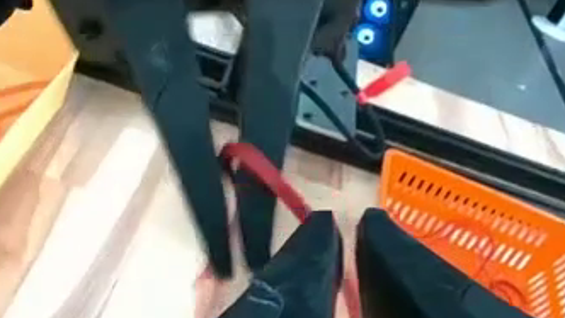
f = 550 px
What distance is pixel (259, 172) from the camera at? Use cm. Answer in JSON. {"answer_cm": 11.0}
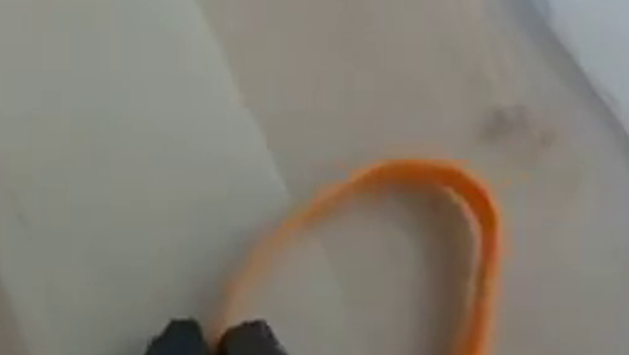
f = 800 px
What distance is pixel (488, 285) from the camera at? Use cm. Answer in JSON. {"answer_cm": 11.7}
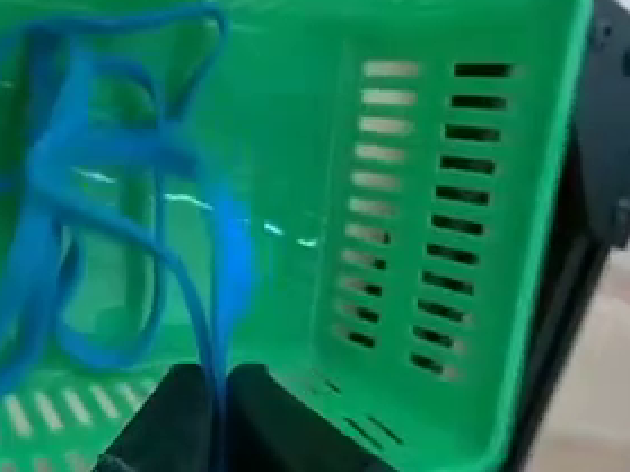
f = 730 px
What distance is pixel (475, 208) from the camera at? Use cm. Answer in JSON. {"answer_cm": 18.4}
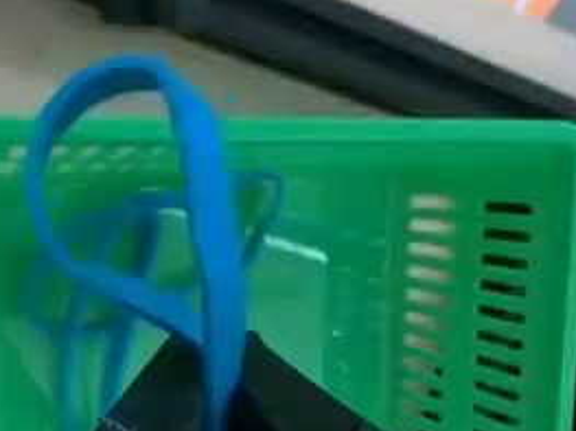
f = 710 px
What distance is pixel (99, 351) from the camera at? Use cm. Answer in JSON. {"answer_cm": 18.9}
